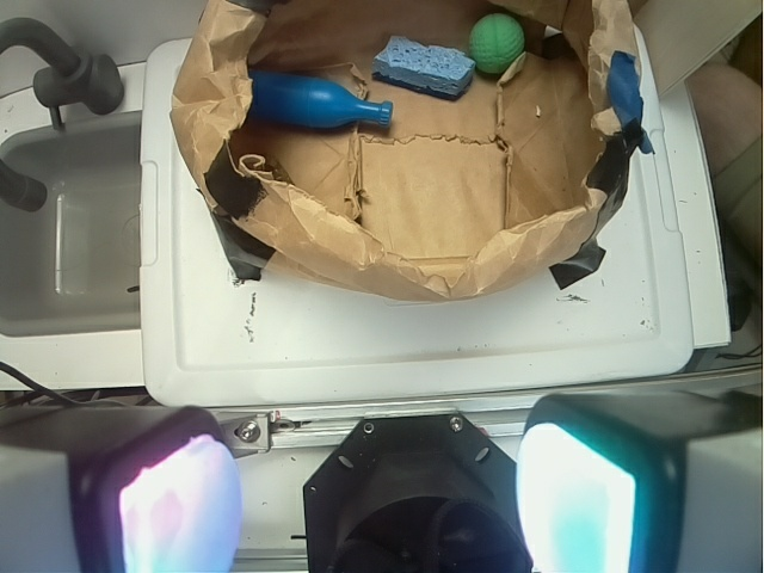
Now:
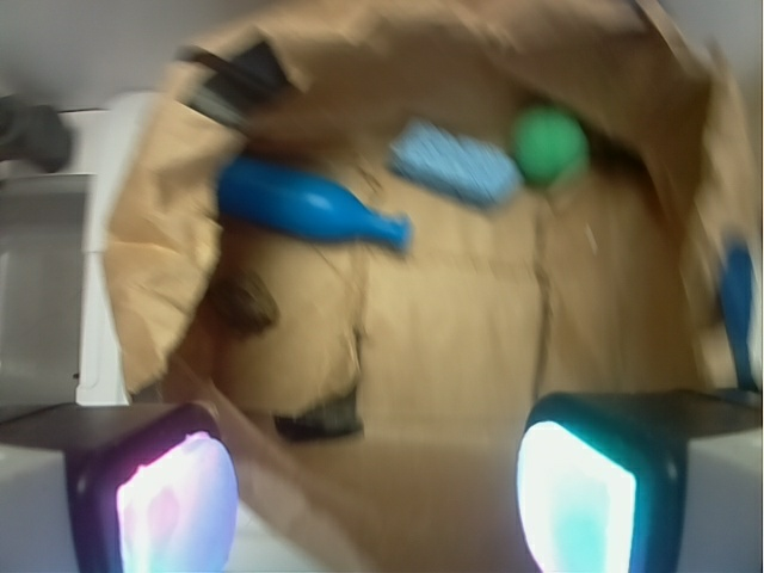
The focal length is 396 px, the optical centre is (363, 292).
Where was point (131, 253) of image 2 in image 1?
[196, 103]
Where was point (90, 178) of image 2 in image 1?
[140, 113]
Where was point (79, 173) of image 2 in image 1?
[131, 110]
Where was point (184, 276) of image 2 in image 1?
[233, 110]
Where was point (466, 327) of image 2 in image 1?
[444, 188]
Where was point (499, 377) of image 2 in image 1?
[474, 224]
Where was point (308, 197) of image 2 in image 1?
[315, 94]
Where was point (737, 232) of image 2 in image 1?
[618, 52]
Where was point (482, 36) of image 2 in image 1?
out of view
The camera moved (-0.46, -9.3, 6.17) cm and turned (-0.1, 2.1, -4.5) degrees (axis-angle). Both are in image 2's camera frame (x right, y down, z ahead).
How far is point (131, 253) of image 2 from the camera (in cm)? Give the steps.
Same point in image 1: (196, 103)
Lens distortion: small
With the camera's turn undone = (196, 103) rotated by (0.1, -2.1, 4.5) degrees = (194, 86)
Disparity in y = 86 - 253 = -167 px
Pixels from centre = 86 - 292 = -206 px
Depth = (focal length * move down - pixels from centre * move ahead) / disparity = (396 * (-9.3) - (-206) * 6.17) / (-167) = (-3682.8 - (-1271.02)) / (-167) = -2411.78 / (-167) = 14.4 cm
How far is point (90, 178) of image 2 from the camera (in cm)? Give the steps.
Same point in image 1: (140, 113)
Lens distortion: too large to triangulate
Depth by eye ~ 26.0 cm
